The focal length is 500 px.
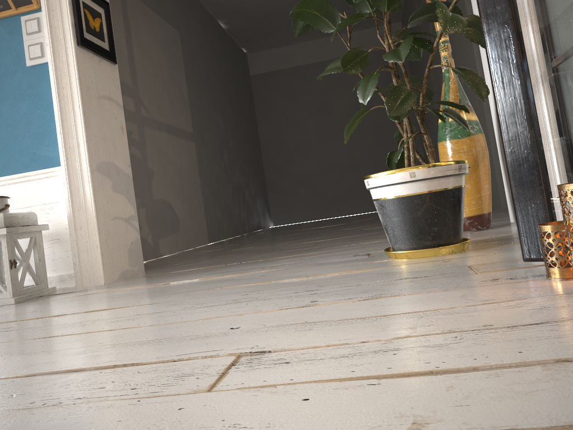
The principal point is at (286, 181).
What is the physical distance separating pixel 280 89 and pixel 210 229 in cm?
383

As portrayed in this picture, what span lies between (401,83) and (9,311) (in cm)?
172

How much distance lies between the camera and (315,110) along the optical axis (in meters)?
8.30

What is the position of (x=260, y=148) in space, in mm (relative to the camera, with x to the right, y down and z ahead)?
(-442, -562, 8415)

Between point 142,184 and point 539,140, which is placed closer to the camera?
point 539,140

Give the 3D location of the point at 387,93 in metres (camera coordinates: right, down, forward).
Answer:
(1.65, -1.44, 8.10)

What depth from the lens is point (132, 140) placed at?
3834 millimetres

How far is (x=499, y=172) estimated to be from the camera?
11.7 feet

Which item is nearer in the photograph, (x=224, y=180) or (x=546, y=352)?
(x=546, y=352)

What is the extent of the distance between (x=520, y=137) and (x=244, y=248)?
8.37 ft

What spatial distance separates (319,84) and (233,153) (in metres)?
2.42

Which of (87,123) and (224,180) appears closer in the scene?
(87,123)

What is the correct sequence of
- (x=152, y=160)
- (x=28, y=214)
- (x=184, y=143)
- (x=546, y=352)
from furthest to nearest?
(x=184, y=143), (x=152, y=160), (x=28, y=214), (x=546, y=352)

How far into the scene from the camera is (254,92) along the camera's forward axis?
8.49m

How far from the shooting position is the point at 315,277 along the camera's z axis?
5.10 ft

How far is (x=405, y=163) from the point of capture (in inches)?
69.3

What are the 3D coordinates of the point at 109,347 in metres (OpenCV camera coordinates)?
(-0.34, 0.32, 0.96)

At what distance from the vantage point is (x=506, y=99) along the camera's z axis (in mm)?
1177

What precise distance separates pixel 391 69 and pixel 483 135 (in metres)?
0.73

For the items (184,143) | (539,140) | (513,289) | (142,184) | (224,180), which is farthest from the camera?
(224,180)

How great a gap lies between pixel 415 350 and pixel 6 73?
2.56 metres

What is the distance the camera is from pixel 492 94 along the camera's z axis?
239 centimetres

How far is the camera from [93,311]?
152 cm
